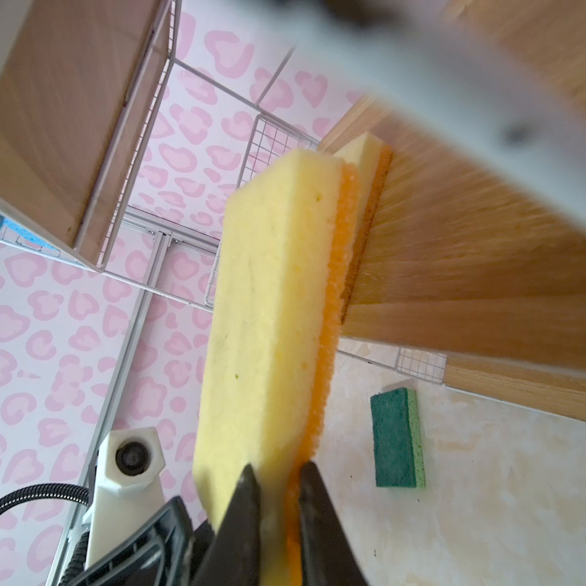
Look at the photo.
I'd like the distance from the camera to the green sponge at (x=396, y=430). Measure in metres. 0.442 metres
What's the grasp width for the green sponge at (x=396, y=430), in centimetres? 6.8 centimetres
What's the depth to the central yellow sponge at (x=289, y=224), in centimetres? 8.3 centimetres
